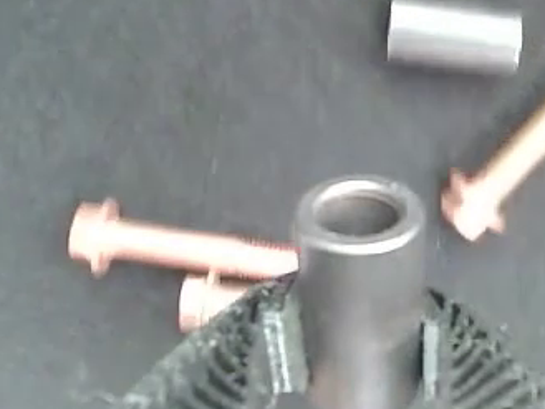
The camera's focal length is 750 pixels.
Which is horizontally closer to the image's right edge, the dark sleeve at pixel (361,277) or the loose sleeve at pixel (456,33)?
The loose sleeve
To wedge a folded napkin into the gap between the loose sleeve at pixel (456,33) and the dark sleeve at pixel (361,277), which side of the dark sleeve at pixel (361,277) should it go against, from the camera's view: left or right?
Right
